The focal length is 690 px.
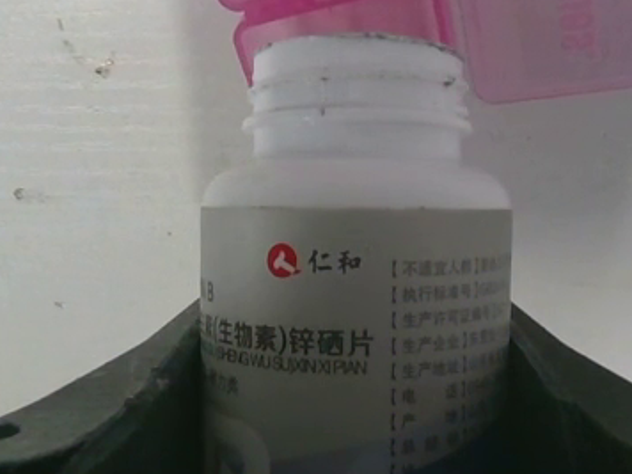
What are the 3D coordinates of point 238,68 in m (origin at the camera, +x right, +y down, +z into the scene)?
(-0.017, -0.037, 0.153)

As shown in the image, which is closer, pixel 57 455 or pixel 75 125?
pixel 57 455

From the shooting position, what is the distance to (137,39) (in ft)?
0.497

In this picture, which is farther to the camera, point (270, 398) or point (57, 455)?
point (270, 398)

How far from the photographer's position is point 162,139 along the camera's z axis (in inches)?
6.49

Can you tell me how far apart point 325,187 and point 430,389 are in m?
0.031

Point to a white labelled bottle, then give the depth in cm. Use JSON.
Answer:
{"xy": [357, 373], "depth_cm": 9.2}

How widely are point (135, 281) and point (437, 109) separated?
11.6 cm

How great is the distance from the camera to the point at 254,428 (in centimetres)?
9.6

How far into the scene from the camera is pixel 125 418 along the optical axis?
0.082 meters

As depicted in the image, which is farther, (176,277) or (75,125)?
(176,277)

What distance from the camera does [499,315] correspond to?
0.340ft

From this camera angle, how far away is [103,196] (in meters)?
0.176

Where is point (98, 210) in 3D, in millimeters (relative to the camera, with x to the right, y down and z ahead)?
(-55, -7, 179)

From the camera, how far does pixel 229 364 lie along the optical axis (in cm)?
10.0

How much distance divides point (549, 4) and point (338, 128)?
47 mm

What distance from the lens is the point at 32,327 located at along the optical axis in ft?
0.670

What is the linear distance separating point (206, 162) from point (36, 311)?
0.073m
